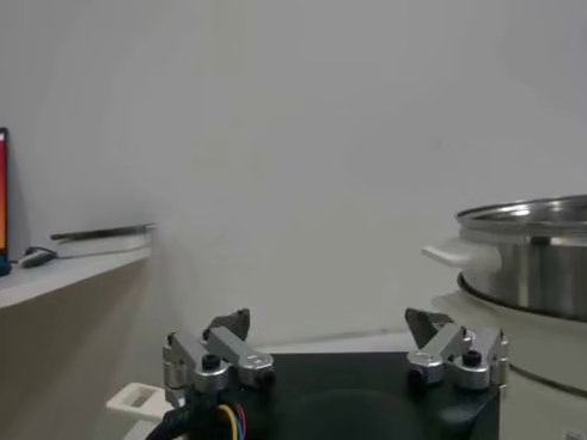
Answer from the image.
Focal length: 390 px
Query: What's the distance from my viewpoint to pixel <69, 407>?
A: 29.7 inches
B: 65.7 inches
C: 44.2 inches
D: 97.6 inches
Result: A: 29.7 inches
Query: In terms of depth, which comes first from the camera: pixel <236, 177> or pixel <551, 213>?
A: pixel <551, 213>
B: pixel <236, 177>
Result: A: pixel <551, 213>
Query: How far away from the viewer does pixel <213, 78> sit?
A: 42.8 inches
B: 27.0 inches
C: 10.7 inches
D: 17.0 inches
Result: B: 27.0 inches
Query: Does pixel <99, 408> sit beyond the 73 inches mark from the camera?
A: Yes
B: No
Result: B: No
Query: Depth of pixel <104, 415> from the viewer?
A: 16.3 inches
B: 29.7 inches
Result: B: 29.7 inches
Query: Where along the depth axis is pixel <274, 280>, counting from the camera?
A: 13.1 inches
B: 27.9 inches
C: 59.4 inches
Result: B: 27.9 inches
